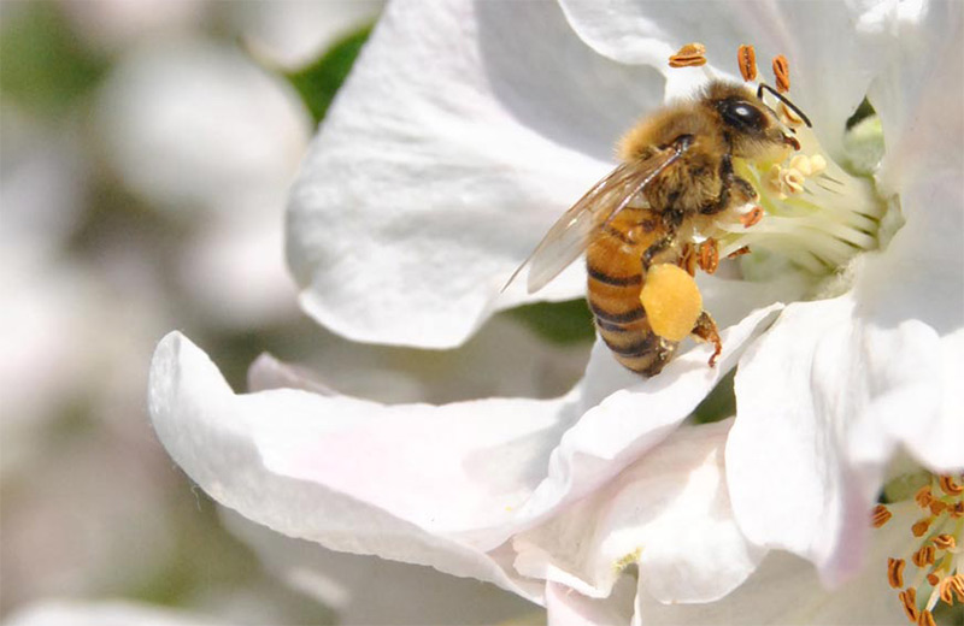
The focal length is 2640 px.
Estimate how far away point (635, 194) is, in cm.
10.9
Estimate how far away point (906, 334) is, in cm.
10.3
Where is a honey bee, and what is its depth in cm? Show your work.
Position in the image: (663, 213)
Opposite edges: (593, 314), (759, 86)
Apparent size = sqrt((759 - 593)^2 + (314 - 86)^2) = 282 px
True size: about 1.2 cm
Distance from the camera = focal length * true size / apparent size = 2640 * 1.2 / 282 = 11.2 cm
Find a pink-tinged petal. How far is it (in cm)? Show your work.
Position in the image: (435, 456)
Opposite edges: (180, 461), (705, 394)
Apparent size = sqrt((705 - 180)^2 + (461 - 394)^2) = 529 px
True size: about 2.2 cm
Distance from the camera = focal length * true size / apparent size = 2640 * 2.2 / 529 = 11.0 cm
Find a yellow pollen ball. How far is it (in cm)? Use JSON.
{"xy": [671, 301], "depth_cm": 10.9}
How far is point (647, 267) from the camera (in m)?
0.110
